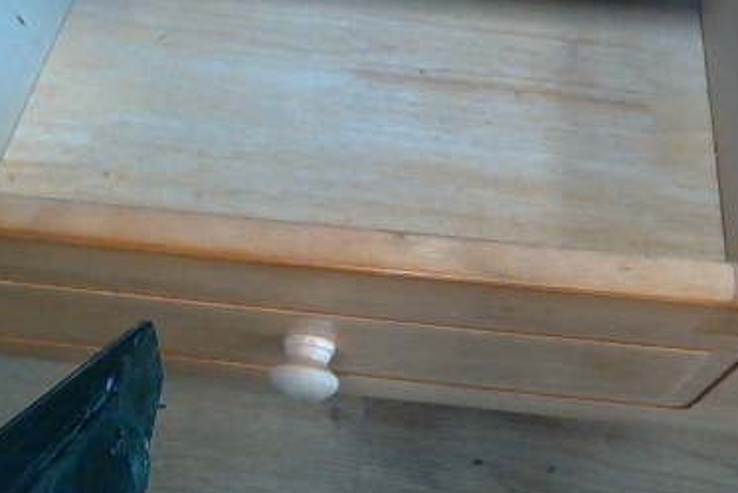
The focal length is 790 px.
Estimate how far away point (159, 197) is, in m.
0.35
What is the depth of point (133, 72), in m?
0.39
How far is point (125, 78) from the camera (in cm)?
38.6
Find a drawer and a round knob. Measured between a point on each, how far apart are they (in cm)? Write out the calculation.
Drawer: pixel (367, 256), depth ~ 21.6 cm
Round knob: pixel (307, 365), depth ~ 26.5 cm
Gap across the image ~ 4.8 cm
Depth gap = 26.5 - 21.6 = 4.9 cm
Total distance = sqrt(gap across the image**2 + depth gap**2) = sqrt(4.8**2 + 4.9**2) = 6.9 cm
